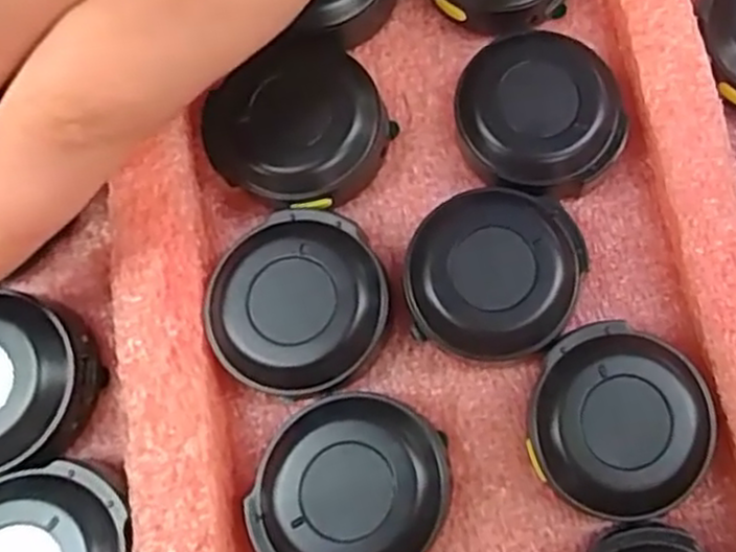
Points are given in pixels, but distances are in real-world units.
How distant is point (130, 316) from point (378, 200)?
0.04 meters

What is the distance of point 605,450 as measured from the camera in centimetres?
11.6

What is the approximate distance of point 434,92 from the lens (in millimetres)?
145

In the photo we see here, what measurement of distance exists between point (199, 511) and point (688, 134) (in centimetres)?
10.0

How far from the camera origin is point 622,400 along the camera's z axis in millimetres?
117

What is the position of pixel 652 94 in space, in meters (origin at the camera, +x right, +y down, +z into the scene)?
(0.050, -0.032, 0.126)

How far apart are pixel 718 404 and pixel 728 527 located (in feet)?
0.07

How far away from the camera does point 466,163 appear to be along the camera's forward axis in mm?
140

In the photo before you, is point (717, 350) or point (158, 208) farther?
point (158, 208)

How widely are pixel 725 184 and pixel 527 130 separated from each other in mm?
35

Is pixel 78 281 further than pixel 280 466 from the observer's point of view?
Yes

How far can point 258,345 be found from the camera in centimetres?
13.1

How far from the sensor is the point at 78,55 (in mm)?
109

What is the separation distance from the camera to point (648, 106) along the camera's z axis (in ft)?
0.41

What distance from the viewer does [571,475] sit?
11.8 cm

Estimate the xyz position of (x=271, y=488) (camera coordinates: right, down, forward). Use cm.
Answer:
(-1.4, 3.3, 12.6)

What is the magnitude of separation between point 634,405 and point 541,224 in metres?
0.03

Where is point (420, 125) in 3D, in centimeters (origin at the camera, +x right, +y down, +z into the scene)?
(1.1, -2.8, 14.4)

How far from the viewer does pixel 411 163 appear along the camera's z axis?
0.468 feet

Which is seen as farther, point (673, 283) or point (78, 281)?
point (78, 281)

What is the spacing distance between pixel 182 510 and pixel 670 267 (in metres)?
0.09
